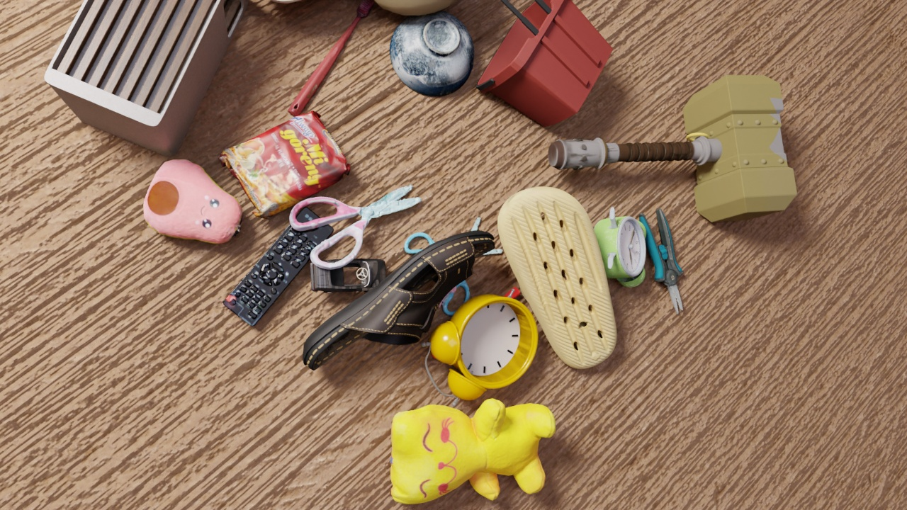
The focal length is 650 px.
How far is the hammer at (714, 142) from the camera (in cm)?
88.2
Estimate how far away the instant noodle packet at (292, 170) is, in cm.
78.3
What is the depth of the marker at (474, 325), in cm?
83.2
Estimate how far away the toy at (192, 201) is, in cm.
74.3
